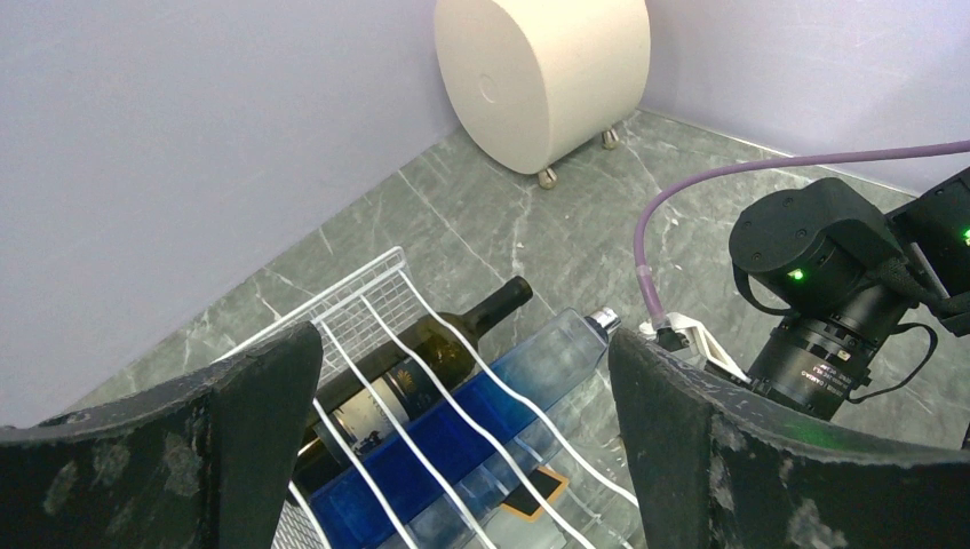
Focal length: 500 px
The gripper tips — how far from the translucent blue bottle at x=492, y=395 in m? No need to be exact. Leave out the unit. 0.27
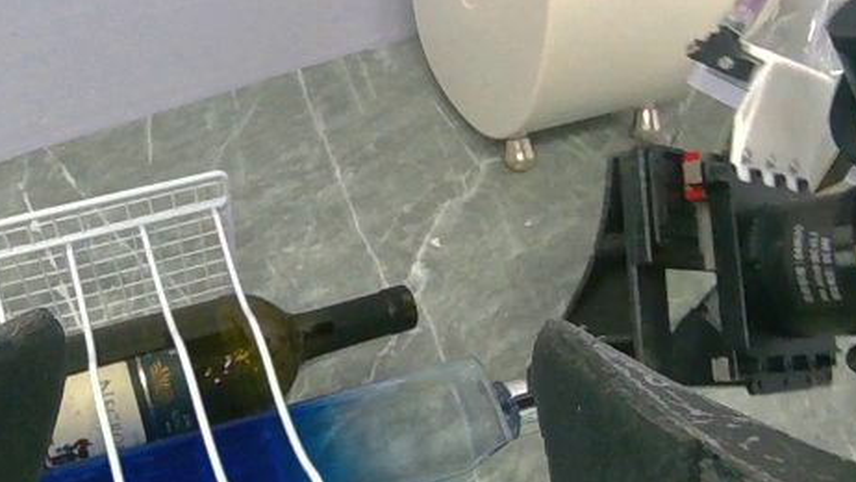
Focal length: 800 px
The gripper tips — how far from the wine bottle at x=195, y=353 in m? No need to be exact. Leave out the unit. 0.30
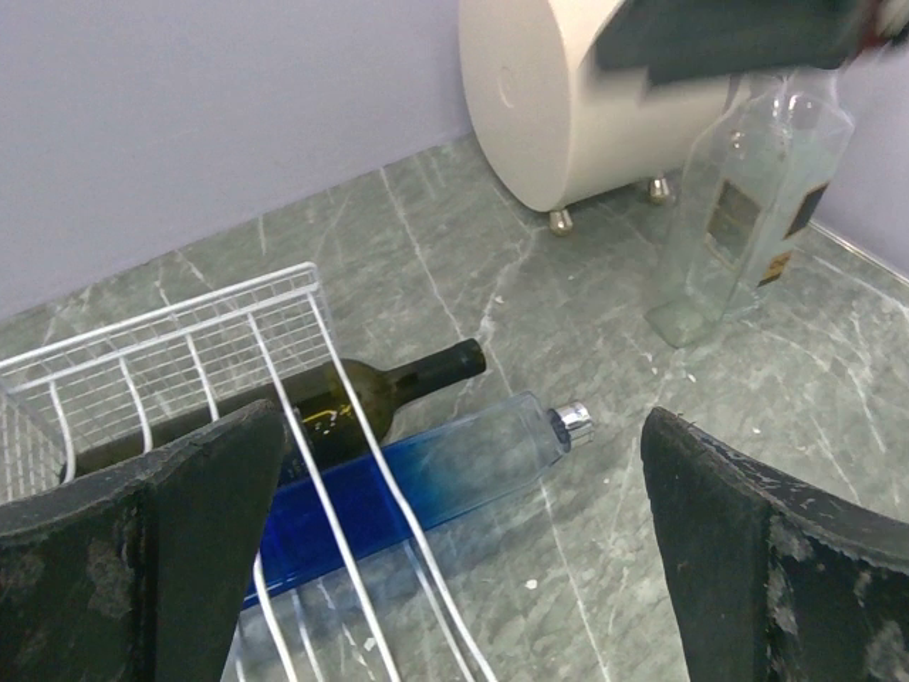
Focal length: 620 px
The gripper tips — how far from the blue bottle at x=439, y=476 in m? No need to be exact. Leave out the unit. 0.25
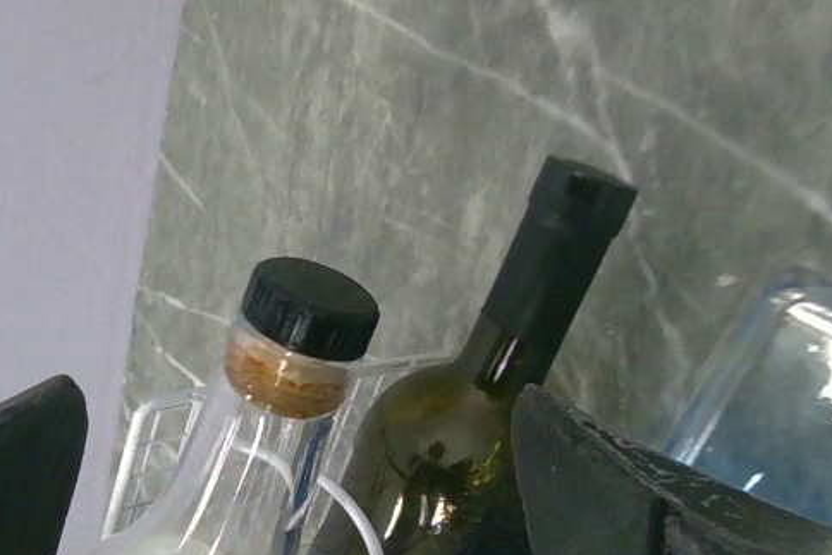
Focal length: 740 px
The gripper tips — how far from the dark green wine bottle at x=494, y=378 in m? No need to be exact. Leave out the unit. 0.11
